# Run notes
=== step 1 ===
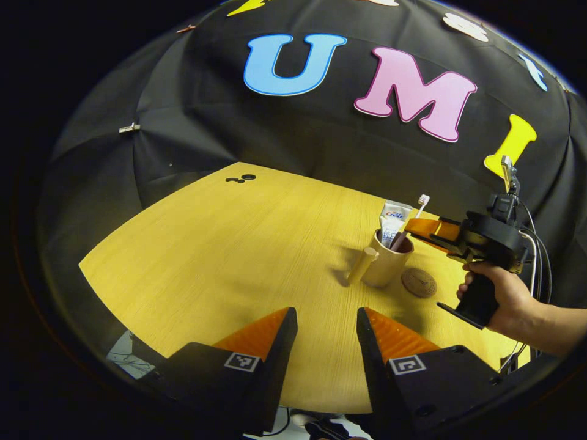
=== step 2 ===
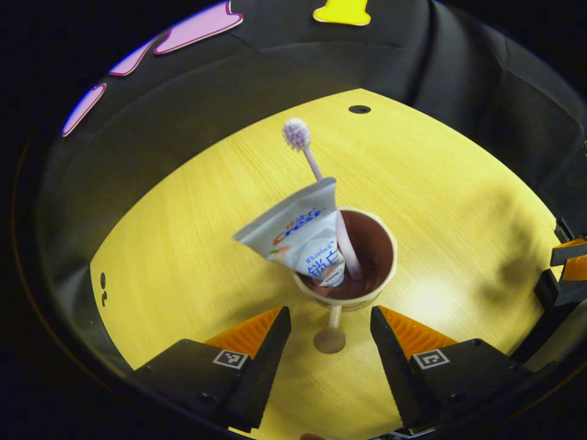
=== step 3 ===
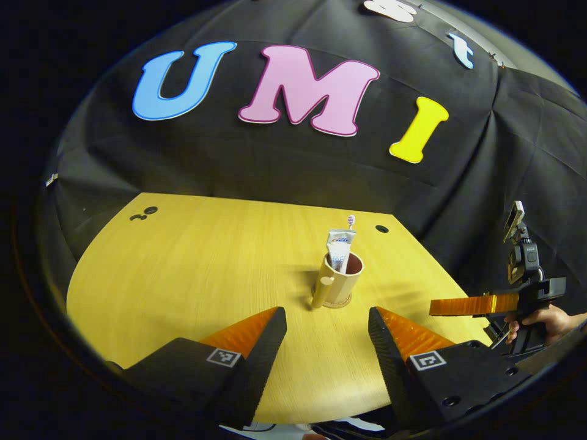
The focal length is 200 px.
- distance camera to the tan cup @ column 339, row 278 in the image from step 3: 12.4 inches
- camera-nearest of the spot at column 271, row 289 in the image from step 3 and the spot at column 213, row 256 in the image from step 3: the spot at column 271, row 289 in the image from step 3
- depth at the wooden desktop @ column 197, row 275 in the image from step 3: 14.5 inches
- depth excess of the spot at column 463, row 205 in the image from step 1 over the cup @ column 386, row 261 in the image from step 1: 9.2 inches
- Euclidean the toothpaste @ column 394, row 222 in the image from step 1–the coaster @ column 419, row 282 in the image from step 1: 7.0 inches
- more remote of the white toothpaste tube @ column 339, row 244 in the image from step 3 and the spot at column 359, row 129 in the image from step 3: the spot at column 359, row 129 in the image from step 3
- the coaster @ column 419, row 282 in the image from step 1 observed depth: 13.0 inches
